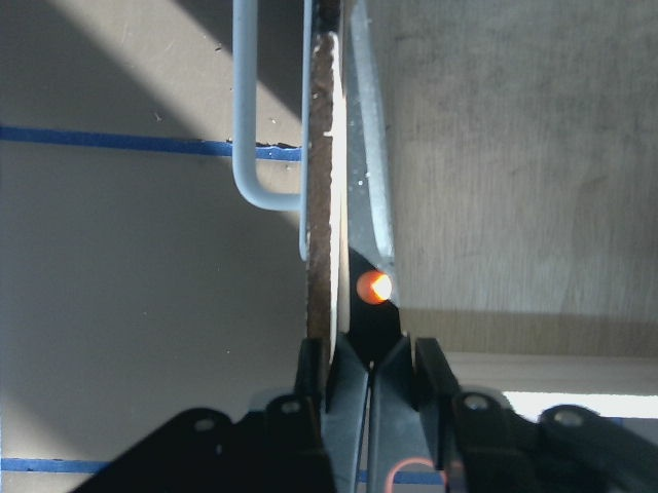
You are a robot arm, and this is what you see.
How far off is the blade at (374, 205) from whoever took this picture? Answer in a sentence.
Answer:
The camera is 0.147 metres from the blade at (374, 205).
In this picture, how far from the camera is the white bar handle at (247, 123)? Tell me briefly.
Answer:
Estimated at 0.201 metres.
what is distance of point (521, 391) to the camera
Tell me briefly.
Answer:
0.198 metres, roughly.
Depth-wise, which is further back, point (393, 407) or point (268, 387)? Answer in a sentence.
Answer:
The farther one is point (268, 387).
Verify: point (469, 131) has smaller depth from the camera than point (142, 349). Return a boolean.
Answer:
true
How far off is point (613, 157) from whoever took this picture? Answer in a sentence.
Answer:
Its depth is about 0.228 metres.
